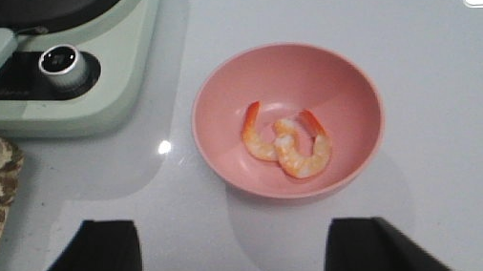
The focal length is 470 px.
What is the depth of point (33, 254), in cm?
36.0
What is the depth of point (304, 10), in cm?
47.0
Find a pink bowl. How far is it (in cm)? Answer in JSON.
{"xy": [292, 76], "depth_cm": 38.4}
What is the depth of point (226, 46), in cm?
45.6
